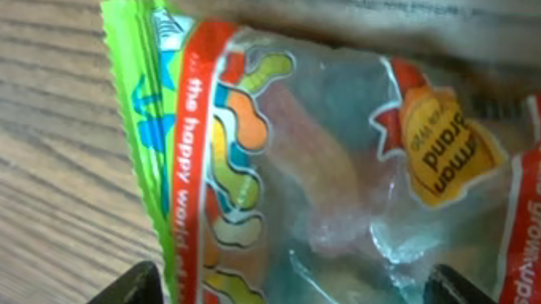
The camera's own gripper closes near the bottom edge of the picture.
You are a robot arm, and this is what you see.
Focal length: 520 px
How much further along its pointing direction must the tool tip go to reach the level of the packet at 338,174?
0.012 meters

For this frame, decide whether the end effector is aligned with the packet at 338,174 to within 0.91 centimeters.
nope

